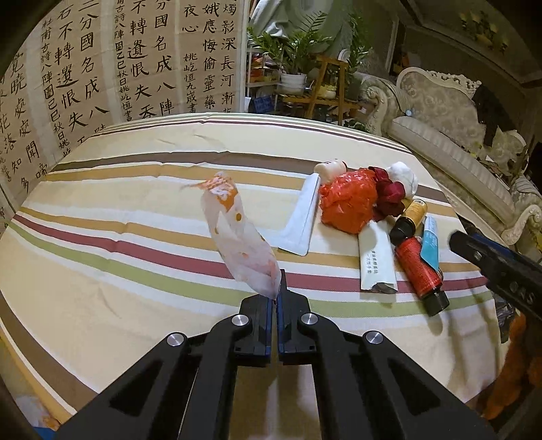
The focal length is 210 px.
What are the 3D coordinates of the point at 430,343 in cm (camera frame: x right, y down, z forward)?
(12.2, 9.1, 10.9)

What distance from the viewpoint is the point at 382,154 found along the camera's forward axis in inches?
12.03

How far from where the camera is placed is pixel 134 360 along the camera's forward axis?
91mm

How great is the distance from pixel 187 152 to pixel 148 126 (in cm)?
19.8

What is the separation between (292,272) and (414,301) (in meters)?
0.107

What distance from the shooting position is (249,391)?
0.092m

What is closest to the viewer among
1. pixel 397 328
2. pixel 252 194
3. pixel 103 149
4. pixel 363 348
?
pixel 363 348

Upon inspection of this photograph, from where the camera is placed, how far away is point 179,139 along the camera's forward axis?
0.283 m

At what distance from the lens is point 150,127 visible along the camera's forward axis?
1.080 feet

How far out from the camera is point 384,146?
1.109 ft

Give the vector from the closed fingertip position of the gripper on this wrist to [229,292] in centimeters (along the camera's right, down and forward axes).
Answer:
(-3.0, 0.9, 0.4)

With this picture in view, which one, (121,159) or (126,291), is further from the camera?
(121,159)

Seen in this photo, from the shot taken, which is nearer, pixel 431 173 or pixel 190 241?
pixel 190 241

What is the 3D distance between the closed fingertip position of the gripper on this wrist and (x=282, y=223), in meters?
0.064

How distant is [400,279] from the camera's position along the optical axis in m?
0.149

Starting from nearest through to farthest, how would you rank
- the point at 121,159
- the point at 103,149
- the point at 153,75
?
the point at 121,159 → the point at 103,149 → the point at 153,75

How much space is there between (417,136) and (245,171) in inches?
59.86

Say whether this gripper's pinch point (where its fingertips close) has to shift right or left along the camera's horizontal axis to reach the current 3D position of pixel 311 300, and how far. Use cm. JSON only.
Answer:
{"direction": "right", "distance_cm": 2.6}

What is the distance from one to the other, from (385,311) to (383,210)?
0.095 meters

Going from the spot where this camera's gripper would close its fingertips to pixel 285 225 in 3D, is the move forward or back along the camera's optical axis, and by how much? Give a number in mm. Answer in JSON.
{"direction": "forward", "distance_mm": 48}

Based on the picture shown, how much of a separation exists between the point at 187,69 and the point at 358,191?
3.001 ft

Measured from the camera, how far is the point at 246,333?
0.250 feet

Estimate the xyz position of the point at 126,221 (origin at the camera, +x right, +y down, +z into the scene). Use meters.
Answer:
(-0.143, -0.006, 0.165)

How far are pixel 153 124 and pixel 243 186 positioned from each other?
12.05 inches

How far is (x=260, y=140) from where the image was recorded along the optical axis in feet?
0.945

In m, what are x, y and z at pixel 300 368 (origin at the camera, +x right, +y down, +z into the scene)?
(0.016, 0.084, 0.104)

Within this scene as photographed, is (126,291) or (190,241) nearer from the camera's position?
(126,291)
